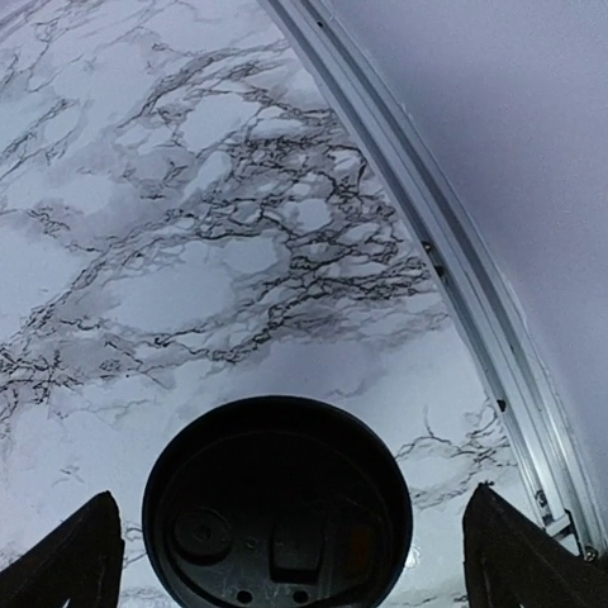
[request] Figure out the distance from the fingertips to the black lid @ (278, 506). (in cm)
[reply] Distance is 2.4 cm.
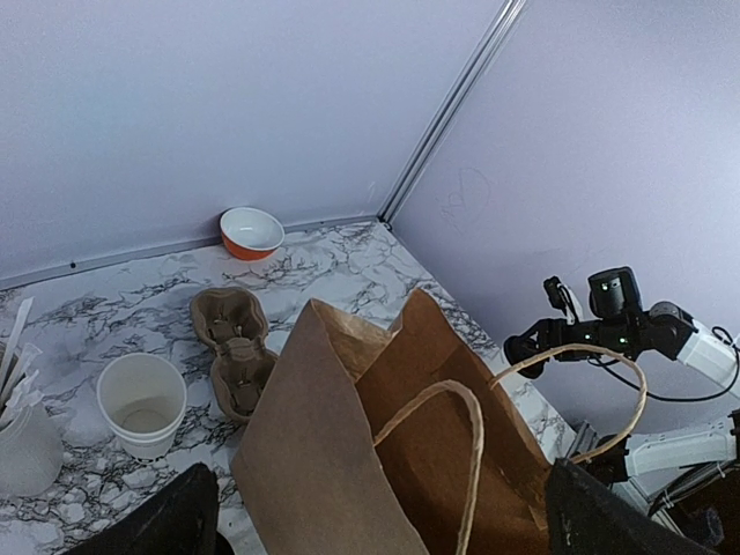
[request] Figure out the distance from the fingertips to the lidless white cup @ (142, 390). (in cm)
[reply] Distance is 37.0 cm.
